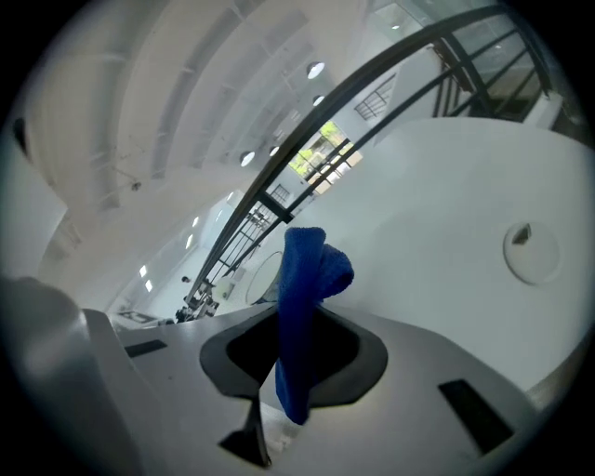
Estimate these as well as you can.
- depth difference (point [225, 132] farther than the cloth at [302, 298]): 3660 mm.
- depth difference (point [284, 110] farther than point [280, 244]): 4197 mm.
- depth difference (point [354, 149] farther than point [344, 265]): 479 mm.
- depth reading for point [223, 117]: 3249 mm.
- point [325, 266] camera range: 99 mm.
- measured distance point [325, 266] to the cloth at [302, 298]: 28 mm.
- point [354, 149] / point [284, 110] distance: 6607 mm.
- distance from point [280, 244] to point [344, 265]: 572 mm.
